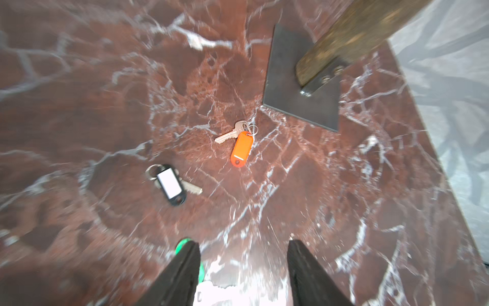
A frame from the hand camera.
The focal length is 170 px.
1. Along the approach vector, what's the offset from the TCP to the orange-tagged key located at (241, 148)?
Approximately 5.9 in.
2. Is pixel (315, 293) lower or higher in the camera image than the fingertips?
Lower.
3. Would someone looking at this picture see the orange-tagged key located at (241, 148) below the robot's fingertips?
No.
